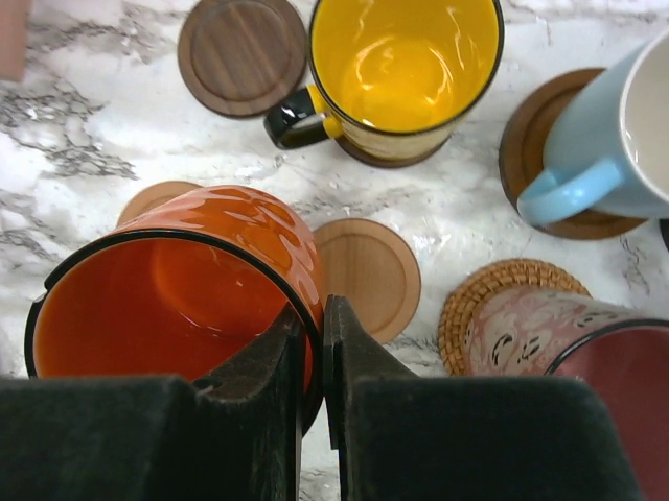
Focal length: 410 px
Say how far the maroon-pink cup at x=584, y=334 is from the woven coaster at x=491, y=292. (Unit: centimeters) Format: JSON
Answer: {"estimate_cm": 11.7}
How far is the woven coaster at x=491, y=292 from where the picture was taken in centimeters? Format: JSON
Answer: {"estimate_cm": 27.1}
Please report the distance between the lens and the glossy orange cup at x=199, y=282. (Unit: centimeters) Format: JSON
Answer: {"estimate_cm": 18.7}
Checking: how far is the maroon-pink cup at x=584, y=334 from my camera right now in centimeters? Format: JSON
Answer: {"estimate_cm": 15.5}
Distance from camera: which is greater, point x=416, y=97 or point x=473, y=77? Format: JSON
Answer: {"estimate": "point x=416, y=97"}
